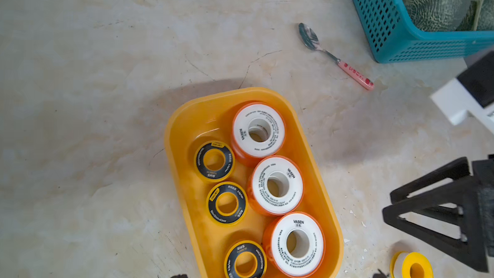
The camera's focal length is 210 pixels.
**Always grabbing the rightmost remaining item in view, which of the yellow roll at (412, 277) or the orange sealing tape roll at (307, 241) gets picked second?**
The orange sealing tape roll.

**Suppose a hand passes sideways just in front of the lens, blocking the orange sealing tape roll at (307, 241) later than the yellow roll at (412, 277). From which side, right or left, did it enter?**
Right.

